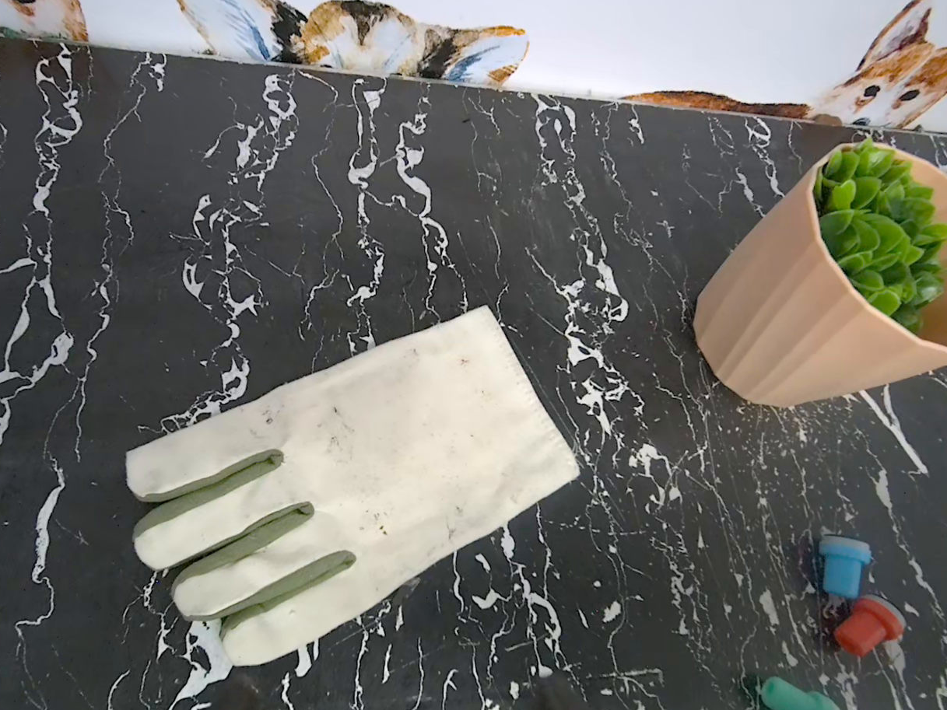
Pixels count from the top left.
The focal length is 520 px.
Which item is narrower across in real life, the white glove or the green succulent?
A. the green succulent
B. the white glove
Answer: A
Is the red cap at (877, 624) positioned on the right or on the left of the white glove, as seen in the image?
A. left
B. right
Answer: B
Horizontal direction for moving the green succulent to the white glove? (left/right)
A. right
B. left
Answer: B
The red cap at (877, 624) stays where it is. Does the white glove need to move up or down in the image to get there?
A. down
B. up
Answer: A
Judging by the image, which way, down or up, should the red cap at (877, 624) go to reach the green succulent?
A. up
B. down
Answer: A
